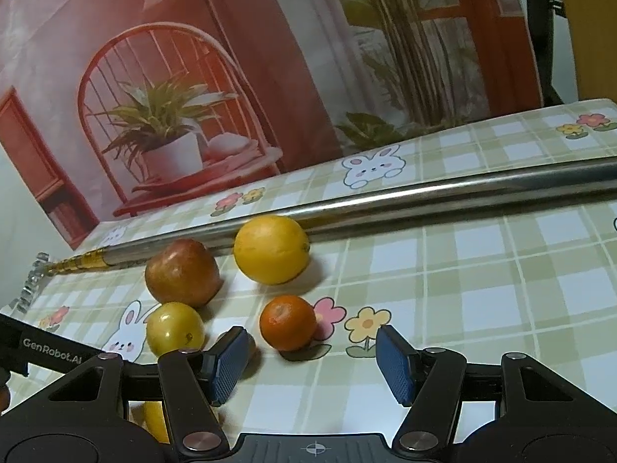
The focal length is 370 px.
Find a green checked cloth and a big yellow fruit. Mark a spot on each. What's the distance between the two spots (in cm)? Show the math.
Green checked cloth: pixel (554, 285), depth ≈ 19.2 cm
Big yellow fruit: pixel (272, 245), depth ≈ 27.4 cm
Offset across the image ≈ 18.0 cm
Depth offset = 27.4 - 19.2 = 8.2 cm
Distance = √(offset across the image² + depth offset²) = √(18.0² + 8.2²) = 19.8 cm
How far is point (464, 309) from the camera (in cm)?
21.1
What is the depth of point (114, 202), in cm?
81.7
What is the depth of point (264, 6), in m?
0.510
